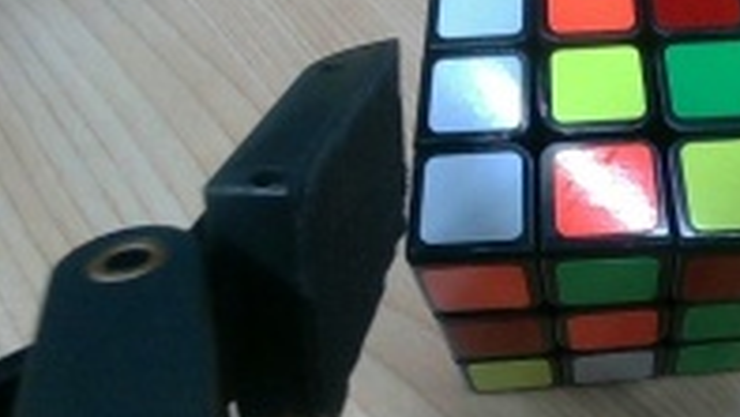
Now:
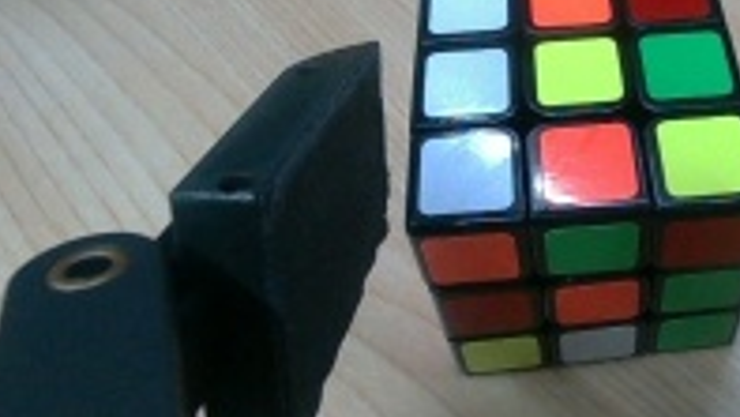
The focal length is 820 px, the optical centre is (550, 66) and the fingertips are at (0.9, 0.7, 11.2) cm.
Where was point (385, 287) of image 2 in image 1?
[397, 295]
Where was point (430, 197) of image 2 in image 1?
[432, 223]
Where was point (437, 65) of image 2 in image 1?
[445, 74]
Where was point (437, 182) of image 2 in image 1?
[441, 206]
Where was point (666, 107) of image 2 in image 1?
[692, 126]
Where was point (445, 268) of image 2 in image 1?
[448, 296]
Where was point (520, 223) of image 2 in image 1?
[530, 254]
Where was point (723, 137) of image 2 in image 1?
out of view
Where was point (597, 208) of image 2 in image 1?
[615, 239]
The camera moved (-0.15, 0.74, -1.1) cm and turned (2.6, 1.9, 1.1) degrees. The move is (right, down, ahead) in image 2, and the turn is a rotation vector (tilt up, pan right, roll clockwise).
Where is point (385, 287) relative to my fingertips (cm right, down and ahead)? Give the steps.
In image 1: (397, 295)
Lens distortion: small
Corrected for the turn = (397, 295) rotated by (-2.6, -1.9, -1.1) degrees = (371, 341)
Disparity in y = 341 - 287 = 54 px
Pixels from centre = 341 - 66 = 275 px
Depth = (focal length * move down - pixels from centre * move ahead) / disparity = (820 * 0.74 - 275 * (-1.1)) / 54 = (606.8 - (-302.5)) / 54 = 909.3 / 54 = 16.8 cm
Right of the camera = (x - centre x) * depth / focal length = (385 - 550) * 16.8 / 820 = -3.4 cm
Down from the camera = (y - centre y) * depth / focal length = (287 - 66) * 16.8 / 820 = 4.5 cm
From the fingertips = (right, down, depth) - fingertips = (-3.4, 4.5, 16.8) - (0.9, 0.7, 11.2) = (-4.3, 3.8, 5.6) cm
Between the fingers? no
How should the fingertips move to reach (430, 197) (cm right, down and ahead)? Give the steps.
In image 1: (432, 223)
Lens distortion: small
Corrected for the turn = (432, 223) rotated by (-2.6, -1.9, -1.1) degrees = (406, 265)
Disparity in y = 265 - 197 = 68 px
Pixels from centre = 265 - 66 = 199 px
Depth = (focal length * move down - pixels from centre * move ahead) / disparity = (820 * 0.74 - 199 * (-1.1)) / 68 = (606.8 - (-218.9)) / 68 = 825.7 / 68 = 12.1 cm
Right of the camera = (x - centre x) * depth / focal length = (430 - 550) * 12.1 / 820 = -1.8 cm
Down from the camera = (y - centre y) * depth / focal length = (197 - 66) * 12.1 / 820 = 1.9 cm
From the fingertips = (right, down, depth) - fingertips = (-1.8, 1.9, 12.1) - (0.9, 0.7, 11.2) = (-2.7, 1.2, 0.9) cm
Between the fingers? maybe
